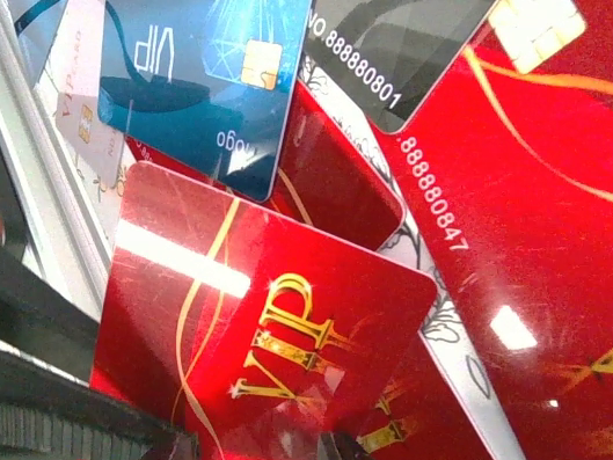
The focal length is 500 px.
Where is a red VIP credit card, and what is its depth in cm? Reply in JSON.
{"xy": [255, 342], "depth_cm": 8.9}
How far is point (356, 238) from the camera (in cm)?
8.8
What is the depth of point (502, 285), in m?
0.069
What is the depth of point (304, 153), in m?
0.094
